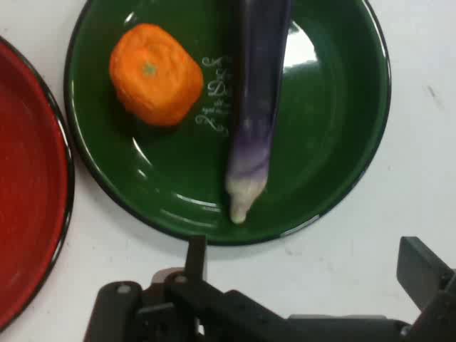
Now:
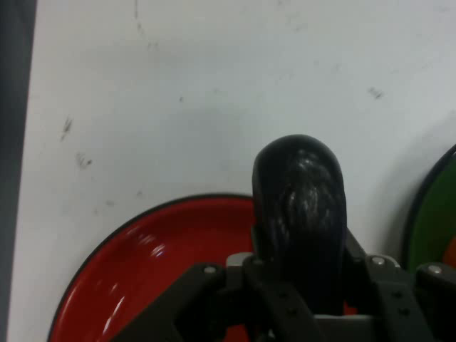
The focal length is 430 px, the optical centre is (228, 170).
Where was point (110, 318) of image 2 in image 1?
out of view
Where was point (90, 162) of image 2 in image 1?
out of view
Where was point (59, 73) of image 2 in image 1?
out of view
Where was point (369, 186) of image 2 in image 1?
[55, 13]
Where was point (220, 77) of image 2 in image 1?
out of view
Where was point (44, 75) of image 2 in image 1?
out of view
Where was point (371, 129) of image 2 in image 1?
out of view
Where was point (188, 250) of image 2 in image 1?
out of view
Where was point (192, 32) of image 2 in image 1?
out of view
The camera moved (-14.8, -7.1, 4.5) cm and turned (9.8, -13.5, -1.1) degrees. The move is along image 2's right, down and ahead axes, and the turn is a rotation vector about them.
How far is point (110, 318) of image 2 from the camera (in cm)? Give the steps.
Match in image 1: out of view, so can't triangulate
Depth by eye: about 29.8 cm
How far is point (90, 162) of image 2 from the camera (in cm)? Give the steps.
Match in image 1: out of view, so can't triangulate
Depth by eye: about 34.7 cm
